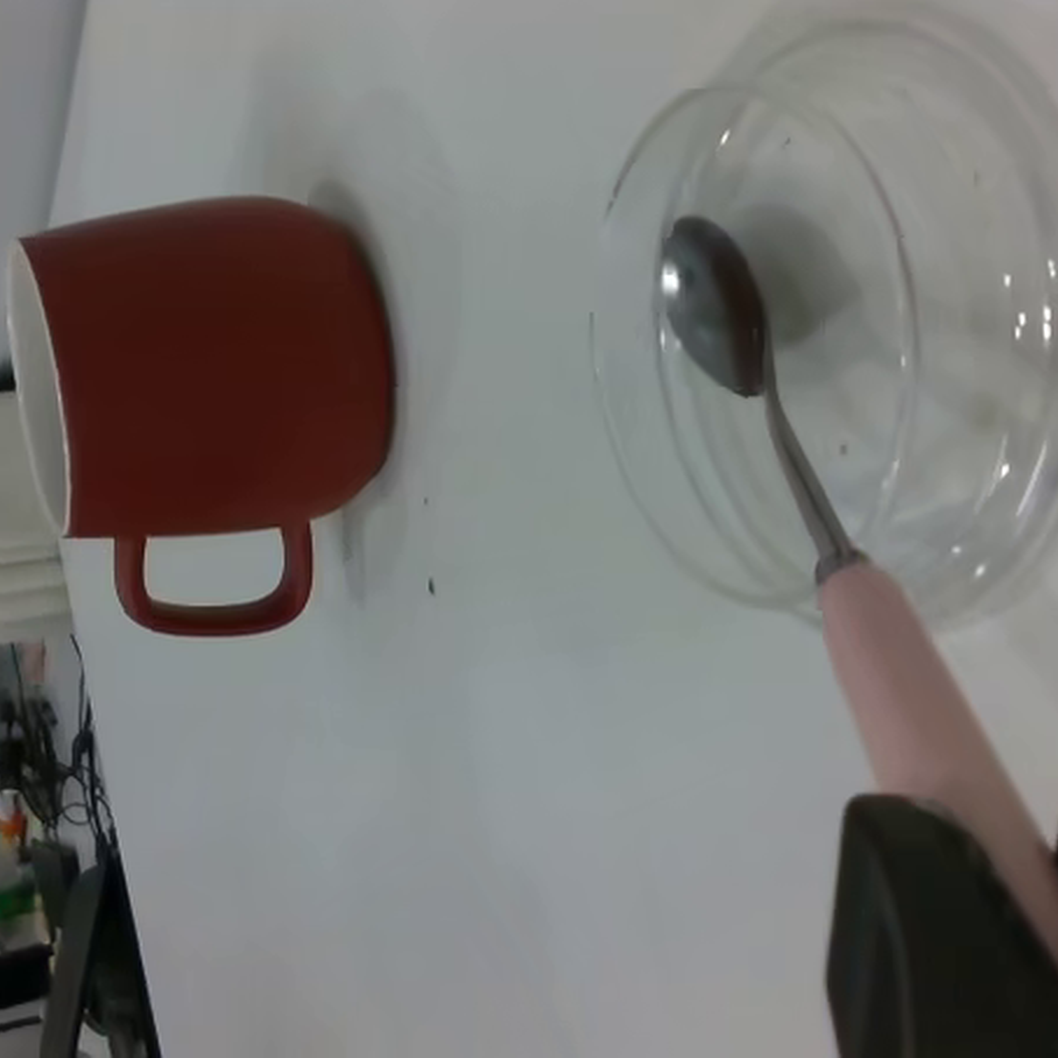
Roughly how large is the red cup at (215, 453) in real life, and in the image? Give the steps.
True size ~ 12.5 cm
Edges: (181, 203), (240, 633)
Apparent size = sqrt((240 - 181)**2 + (633 - 203)**2) = 434 px
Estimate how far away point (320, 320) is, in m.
0.364
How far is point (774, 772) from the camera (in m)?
0.249
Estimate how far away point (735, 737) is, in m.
0.259
